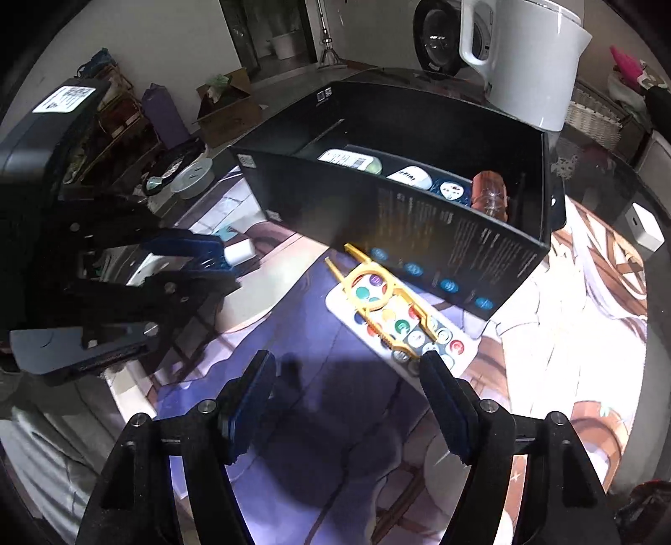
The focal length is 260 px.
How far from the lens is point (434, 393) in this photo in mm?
86

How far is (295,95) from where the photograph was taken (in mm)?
1374

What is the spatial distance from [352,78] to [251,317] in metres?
0.48

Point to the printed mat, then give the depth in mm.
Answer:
(336, 419), 123 mm

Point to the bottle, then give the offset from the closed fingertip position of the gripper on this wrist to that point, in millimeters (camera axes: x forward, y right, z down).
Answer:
[240,252], offset (24, -69, -61)

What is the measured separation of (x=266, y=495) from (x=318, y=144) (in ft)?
0.83

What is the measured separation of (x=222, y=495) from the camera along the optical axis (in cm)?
3.7

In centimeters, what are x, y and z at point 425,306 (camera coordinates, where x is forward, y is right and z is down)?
(13.8, 4.3, 0.9)

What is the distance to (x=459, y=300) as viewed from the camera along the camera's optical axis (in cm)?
13.5

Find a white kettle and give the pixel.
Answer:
[529, 59]

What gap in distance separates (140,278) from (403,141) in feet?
0.89

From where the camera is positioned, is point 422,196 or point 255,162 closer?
point 422,196

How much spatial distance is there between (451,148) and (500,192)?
5.4cm

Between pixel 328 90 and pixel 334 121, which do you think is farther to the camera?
pixel 334 121

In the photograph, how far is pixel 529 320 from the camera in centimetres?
13.1

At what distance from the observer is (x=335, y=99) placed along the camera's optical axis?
177 mm

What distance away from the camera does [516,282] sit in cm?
9.6

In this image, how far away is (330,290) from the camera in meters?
0.16

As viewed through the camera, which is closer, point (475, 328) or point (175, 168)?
point (475, 328)

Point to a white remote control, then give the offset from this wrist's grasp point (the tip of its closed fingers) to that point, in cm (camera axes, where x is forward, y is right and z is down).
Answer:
(403, 331), offset (0.5, 2.9, -1.5)

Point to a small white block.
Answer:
(644, 227)

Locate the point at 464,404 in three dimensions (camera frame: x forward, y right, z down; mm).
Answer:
(71, 38, 37)

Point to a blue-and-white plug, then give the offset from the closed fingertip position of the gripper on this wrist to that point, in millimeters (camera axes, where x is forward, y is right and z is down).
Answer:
(451,191), offset (31, 71, -106)
